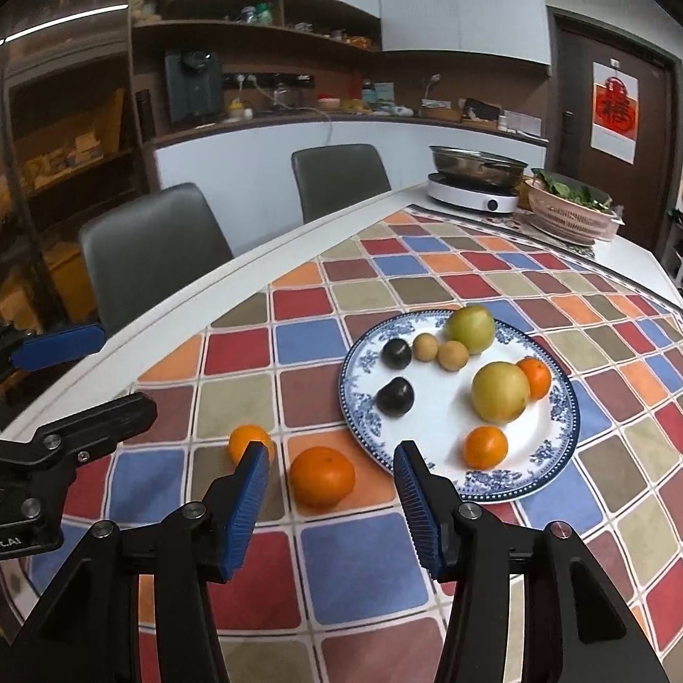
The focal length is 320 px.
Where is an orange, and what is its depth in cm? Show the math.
Location: (321, 475)
Edge pixels: (289, 477), (355, 477)
Apparent size = 355 - 289 = 66 px
Real size: about 4.2 cm
Distance from the camera = focal length * real size / apparent size = 320 * 4.2 / 66 = 20.4 cm
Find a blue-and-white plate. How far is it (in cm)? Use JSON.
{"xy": [543, 435], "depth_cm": 22.0}
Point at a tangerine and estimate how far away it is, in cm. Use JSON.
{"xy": [537, 373], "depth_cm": 23.7}
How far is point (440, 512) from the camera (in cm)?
7.8
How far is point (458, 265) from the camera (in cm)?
46.0
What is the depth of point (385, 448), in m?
0.222
